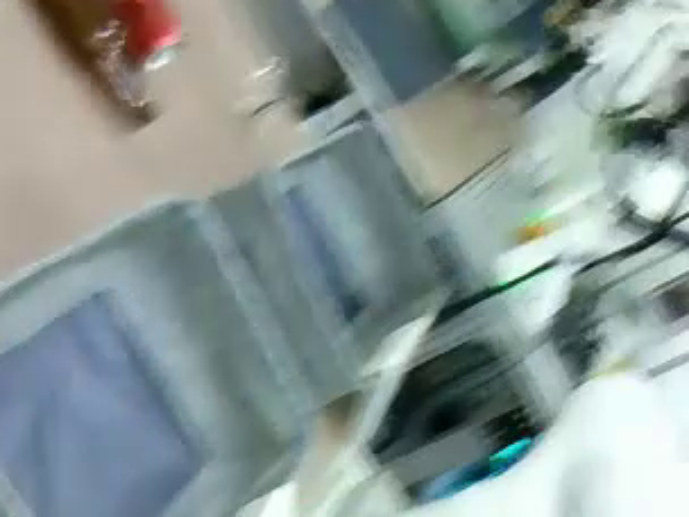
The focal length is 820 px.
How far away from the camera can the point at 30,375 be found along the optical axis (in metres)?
0.565

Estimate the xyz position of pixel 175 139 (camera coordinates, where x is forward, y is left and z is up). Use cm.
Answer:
(92.1, 19.2, 13.9)

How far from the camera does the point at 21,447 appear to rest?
52.1cm

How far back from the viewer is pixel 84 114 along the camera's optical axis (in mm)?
797

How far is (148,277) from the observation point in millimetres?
716

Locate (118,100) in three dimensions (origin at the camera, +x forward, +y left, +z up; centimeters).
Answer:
(84.7, 24.0, 17.3)

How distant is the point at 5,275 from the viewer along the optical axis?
59.3 centimetres

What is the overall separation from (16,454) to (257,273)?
369 millimetres

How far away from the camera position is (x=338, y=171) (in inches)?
45.64

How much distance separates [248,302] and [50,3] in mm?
390

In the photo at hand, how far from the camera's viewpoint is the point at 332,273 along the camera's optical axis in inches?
43.59

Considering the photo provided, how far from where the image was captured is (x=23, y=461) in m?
0.513

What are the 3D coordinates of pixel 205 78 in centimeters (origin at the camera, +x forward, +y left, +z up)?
(107.5, 18.6, 24.5)

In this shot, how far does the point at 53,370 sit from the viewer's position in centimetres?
58.5

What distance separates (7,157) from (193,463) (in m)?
0.308
